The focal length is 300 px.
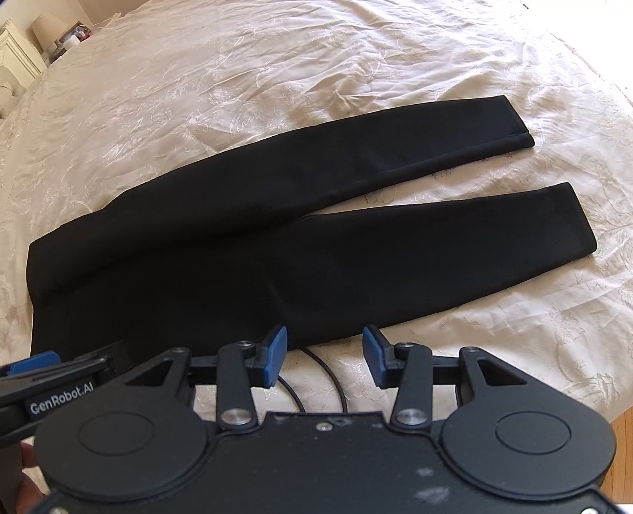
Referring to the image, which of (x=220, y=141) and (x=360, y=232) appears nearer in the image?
(x=360, y=232)

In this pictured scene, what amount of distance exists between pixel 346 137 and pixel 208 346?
0.29 m

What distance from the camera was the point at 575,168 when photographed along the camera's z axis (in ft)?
0.95

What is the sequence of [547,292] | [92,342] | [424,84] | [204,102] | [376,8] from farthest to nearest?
1. [376,8]
2. [204,102]
3. [424,84]
4. [92,342]
5. [547,292]

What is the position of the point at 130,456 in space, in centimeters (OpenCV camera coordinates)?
(-3.6, 3.7, 3.9)

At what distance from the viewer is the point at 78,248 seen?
0.35 m

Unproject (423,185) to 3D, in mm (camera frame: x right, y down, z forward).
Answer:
(123, -83, 322)

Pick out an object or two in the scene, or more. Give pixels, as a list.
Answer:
- thin black cable (332, 375)

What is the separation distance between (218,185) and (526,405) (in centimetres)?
37.3

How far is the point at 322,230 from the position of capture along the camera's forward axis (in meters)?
0.31

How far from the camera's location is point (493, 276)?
10.58 inches

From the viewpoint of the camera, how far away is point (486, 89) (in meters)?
0.35

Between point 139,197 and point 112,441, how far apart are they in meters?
0.41

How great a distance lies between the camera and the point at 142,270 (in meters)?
0.33

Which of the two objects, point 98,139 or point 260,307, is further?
point 98,139

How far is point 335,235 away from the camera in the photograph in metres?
0.31

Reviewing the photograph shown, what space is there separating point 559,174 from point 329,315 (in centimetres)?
35.7

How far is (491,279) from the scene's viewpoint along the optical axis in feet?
0.88
